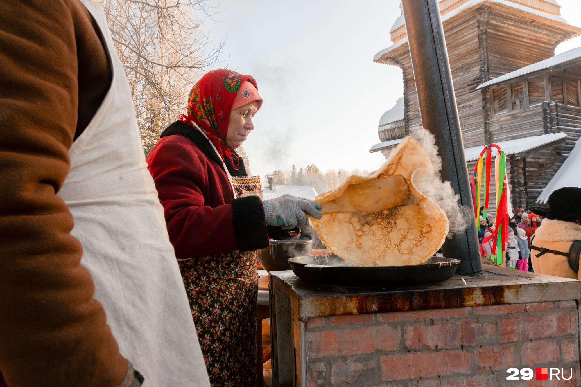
In camera coordinates, the colorful ribbon streamer at (500, 198) has a depth of 3.90 m.
Along the camera's viewing axis, the large pancake at (388, 225) is 1.52 m out.
The black cuff on sleeve at (249, 223) lies at roughly 1.17 m from the camera.
Between the gray knitted glove at (290, 211) and the spot at pixel (553, 255), the one closer to the camera is the gray knitted glove at (290, 211).
Looking through the camera, the spot at pixel (569, 252) is about 2.40 m away.
The depth of the cast iron skillet at (370, 273) is 1.20 m.
Looking through the camera, the spot at pixel (374, 228) is about 1.53 m away.
